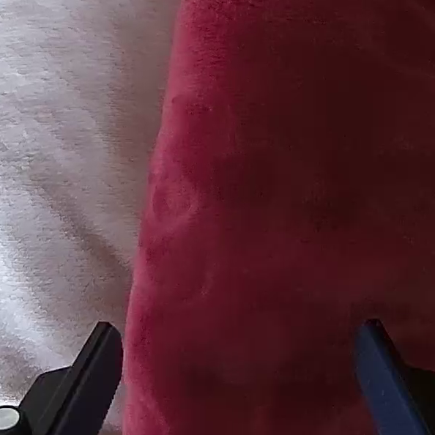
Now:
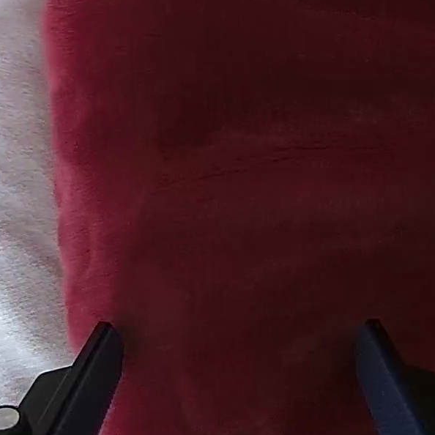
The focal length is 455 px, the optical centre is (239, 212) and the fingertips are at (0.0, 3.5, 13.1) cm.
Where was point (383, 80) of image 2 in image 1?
out of view
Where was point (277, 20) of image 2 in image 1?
[419, 100]
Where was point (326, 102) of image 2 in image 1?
[428, 180]
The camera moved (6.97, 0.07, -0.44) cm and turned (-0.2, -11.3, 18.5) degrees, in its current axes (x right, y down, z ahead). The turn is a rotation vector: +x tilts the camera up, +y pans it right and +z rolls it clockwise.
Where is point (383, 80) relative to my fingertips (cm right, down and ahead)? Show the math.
Match in image 1: out of view, so can't triangulate
Estimated depth: about 15.0 cm
Right of the camera: about 5.1 cm
Down from the camera: about -4.7 cm
Offset = (right, down, depth) - fingertips = (5.1, -4.7, 15.0) - (0.0, 3.5, 13.1) = (5.1, -8.2, 1.9) cm
Between the fingers? no
